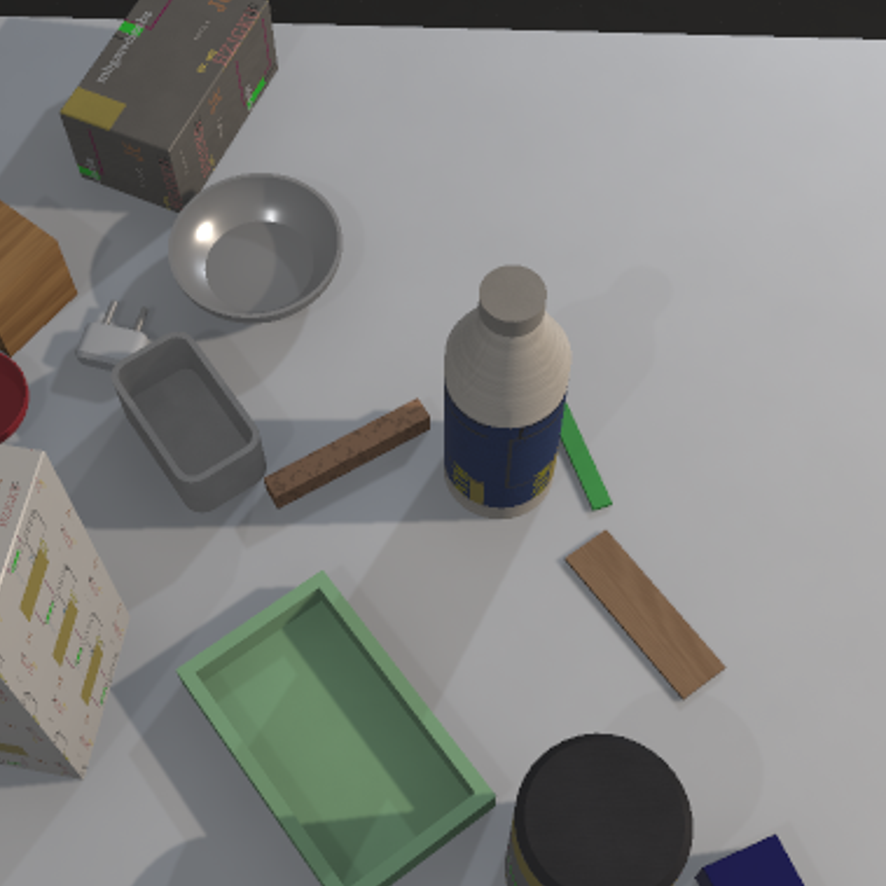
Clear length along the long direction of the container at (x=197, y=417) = 0.08 m
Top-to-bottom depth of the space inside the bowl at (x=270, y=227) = 0.02 m
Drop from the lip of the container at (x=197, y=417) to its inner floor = 0.03 m
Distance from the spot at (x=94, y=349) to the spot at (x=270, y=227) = 0.13 m
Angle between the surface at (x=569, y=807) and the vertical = 90°
